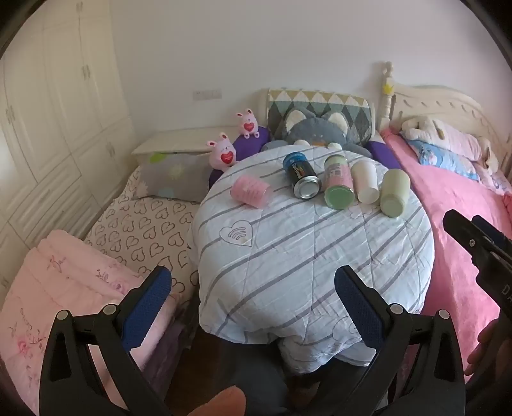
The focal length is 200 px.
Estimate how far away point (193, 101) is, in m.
1.364
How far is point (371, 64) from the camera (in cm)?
82.3
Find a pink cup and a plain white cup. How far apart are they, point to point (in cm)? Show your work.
Pink cup: at (248, 189), depth ≈ 38.8 cm
Plain white cup: at (363, 171), depth ≈ 39.0 cm
Difference in the image plane ≈ 26.5 cm
Depth difference = 39.0 - 38.8 = 0.2 cm
Total distance = sqrt(difference in the image plane^2 + depth difference^2) = sqrt(26.5^2 + 0.2^2) = 26.5 cm
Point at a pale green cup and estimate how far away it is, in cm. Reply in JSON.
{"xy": [395, 188], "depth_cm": 33.7}
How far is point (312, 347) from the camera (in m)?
0.245
